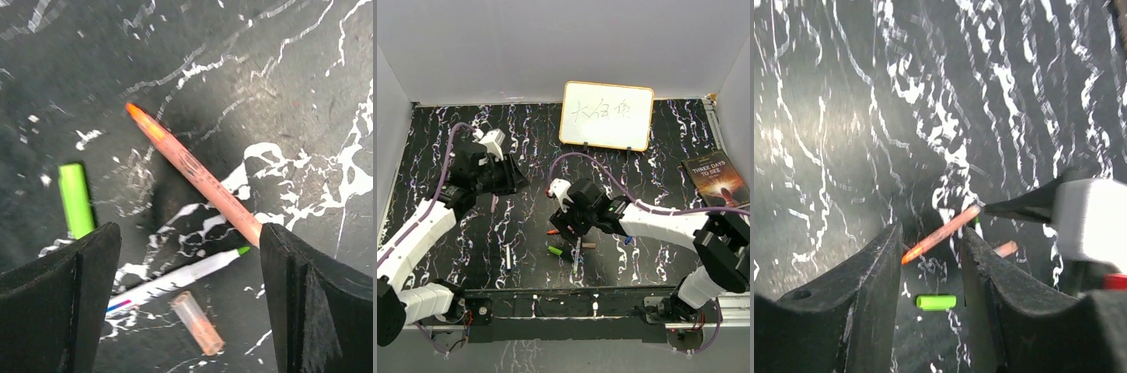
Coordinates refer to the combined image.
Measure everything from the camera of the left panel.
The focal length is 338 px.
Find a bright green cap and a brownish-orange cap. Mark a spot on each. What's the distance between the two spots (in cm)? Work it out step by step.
Bright green cap: pixel (76, 200), depth ≈ 18.4 cm
Brownish-orange cap: pixel (197, 322), depth ≈ 19.9 cm
Offset in the image plane ≈ 9.8 cm
Depth offset = 19.9 - 18.4 = 1.5 cm
Total distance = √(offset in the image plane² + depth offset²) = √(9.8² + 1.5²) = 9.9 cm
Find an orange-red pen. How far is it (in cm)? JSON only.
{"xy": [188, 166], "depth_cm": 17.7}
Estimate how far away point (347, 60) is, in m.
0.173
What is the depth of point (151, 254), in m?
0.197
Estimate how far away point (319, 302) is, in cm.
7.5
